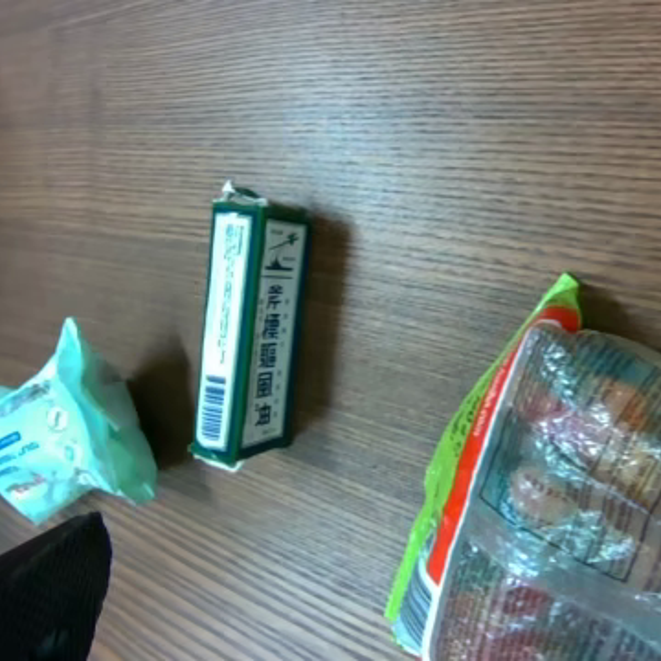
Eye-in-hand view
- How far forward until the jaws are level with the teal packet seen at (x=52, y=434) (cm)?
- 13.8cm
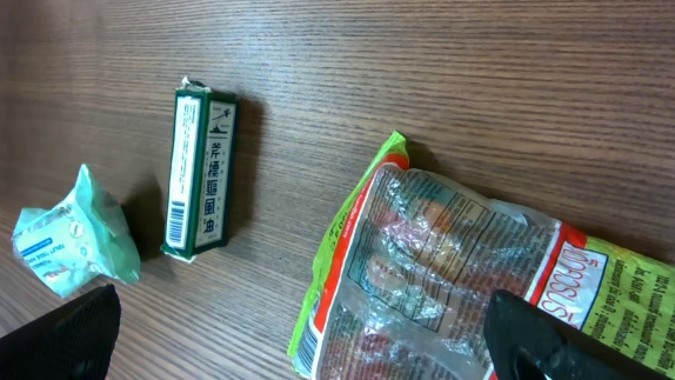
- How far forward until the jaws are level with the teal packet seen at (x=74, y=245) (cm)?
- 13.2cm
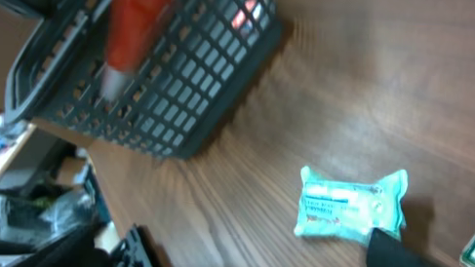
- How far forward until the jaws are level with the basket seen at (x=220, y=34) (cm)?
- 43.6cm
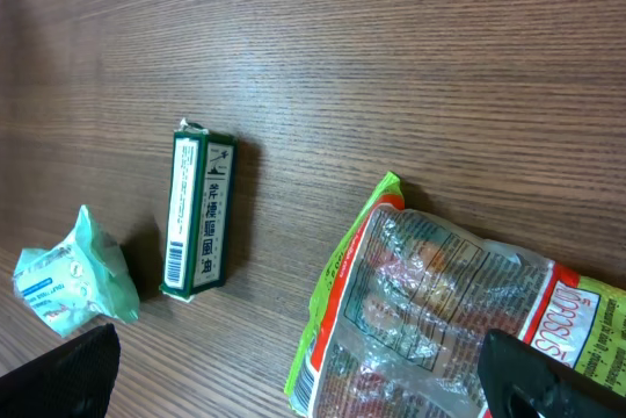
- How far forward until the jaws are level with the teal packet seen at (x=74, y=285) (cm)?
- 13.2cm
